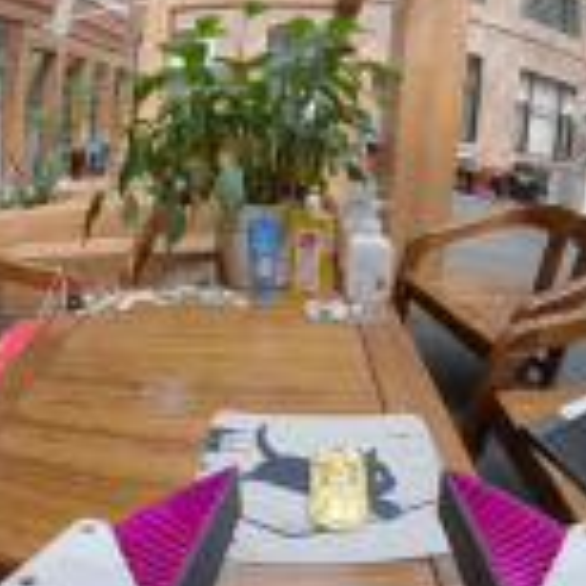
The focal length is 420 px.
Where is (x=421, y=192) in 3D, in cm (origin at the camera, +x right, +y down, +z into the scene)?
(57.7, -46.7, 181.0)

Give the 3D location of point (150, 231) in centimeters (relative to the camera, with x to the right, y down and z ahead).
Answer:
(-46.3, -20.3, 128.2)

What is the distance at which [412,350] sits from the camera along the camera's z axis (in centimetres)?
64.8

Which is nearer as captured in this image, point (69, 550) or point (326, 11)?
point (69, 550)

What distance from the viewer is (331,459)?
0.398 m

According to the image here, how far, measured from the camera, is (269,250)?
2.617 feet

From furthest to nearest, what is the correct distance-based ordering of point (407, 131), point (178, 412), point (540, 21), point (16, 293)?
point (540, 21), point (16, 293), point (407, 131), point (178, 412)

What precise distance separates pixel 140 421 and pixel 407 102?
1682mm

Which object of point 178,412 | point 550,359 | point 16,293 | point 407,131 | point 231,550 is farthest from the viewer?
point 16,293

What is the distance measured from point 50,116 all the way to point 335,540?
6850mm

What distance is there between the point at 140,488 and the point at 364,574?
23.5 centimetres

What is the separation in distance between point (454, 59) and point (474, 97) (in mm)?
6267

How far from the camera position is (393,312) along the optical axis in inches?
30.84

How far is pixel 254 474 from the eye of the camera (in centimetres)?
40.1

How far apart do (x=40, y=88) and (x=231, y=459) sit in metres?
6.983

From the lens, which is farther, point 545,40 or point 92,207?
point 545,40

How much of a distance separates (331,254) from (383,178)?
1303mm

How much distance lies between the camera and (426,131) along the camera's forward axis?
1694 millimetres

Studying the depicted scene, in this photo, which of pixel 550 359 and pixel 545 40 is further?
pixel 545 40

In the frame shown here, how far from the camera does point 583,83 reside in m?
6.119

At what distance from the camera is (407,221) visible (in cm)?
186.9

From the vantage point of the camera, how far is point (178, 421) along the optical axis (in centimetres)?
47.8

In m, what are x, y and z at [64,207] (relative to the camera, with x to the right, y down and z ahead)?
(-1.423, -0.546, 2.257)
